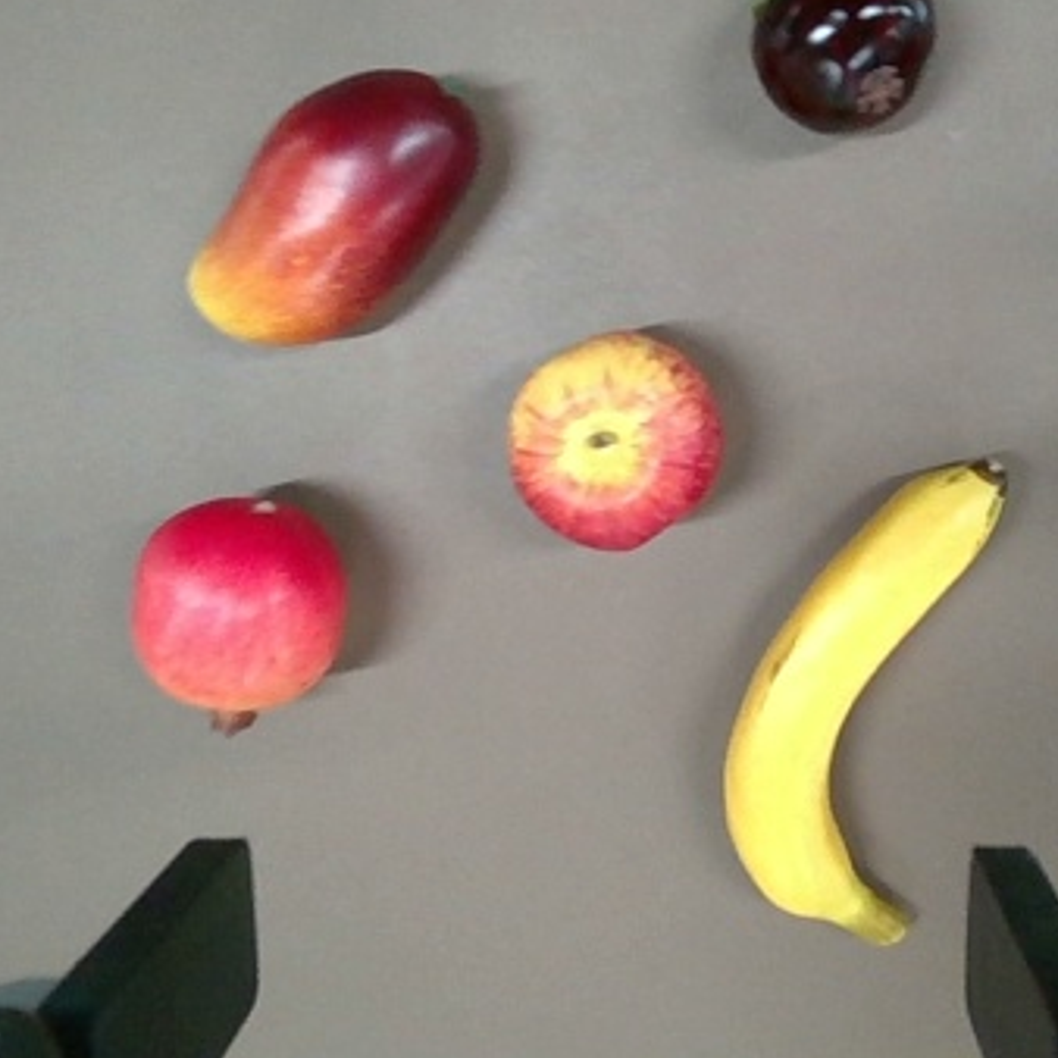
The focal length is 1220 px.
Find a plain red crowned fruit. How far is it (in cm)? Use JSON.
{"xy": [242, 583], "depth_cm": 42.0}
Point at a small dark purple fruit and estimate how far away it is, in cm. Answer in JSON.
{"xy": [846, 26], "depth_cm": 38.2}
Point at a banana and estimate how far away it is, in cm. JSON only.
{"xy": [881, 583], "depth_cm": 42.4}
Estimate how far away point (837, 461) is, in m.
0.455
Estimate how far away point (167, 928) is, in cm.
12.6
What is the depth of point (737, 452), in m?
0.459
